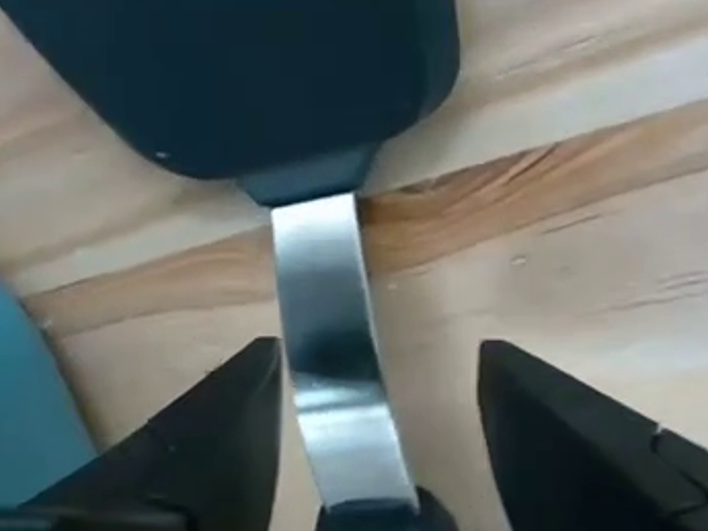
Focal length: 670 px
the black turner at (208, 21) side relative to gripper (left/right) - Left.
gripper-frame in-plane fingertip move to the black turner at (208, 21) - Left by 2.6 centimeters, then up by 5.4 centimeters.
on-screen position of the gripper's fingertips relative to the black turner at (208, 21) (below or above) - Below.
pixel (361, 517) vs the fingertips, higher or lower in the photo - Lower.
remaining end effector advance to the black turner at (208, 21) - 0.8 centimeters.
